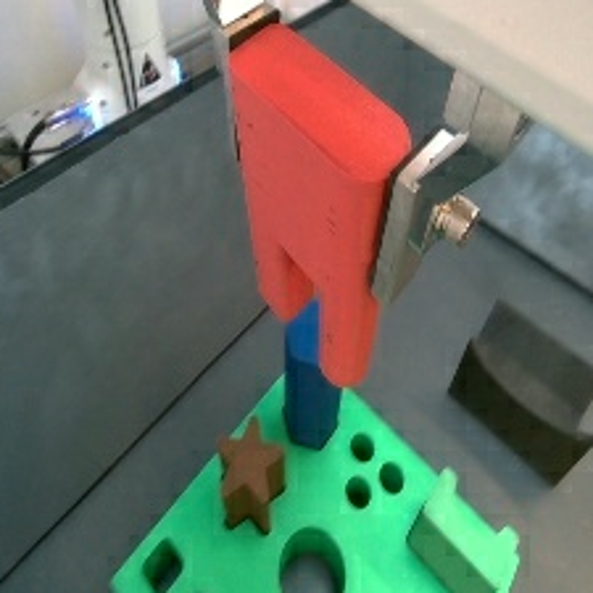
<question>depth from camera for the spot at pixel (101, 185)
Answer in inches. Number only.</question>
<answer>15.8</answer>
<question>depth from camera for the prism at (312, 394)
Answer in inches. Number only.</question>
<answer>12.8</answer>
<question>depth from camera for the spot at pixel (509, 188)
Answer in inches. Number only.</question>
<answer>23.0</answer>
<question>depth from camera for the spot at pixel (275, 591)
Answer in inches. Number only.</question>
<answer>12.4</answer>
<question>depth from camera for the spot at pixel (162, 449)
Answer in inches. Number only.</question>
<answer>16.6</answer>
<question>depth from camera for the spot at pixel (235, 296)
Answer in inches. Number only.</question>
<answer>19.2</answer>
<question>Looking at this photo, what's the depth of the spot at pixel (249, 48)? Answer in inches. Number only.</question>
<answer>5.3</answer>
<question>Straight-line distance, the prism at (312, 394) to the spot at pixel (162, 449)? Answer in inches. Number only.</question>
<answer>7.4</answer>
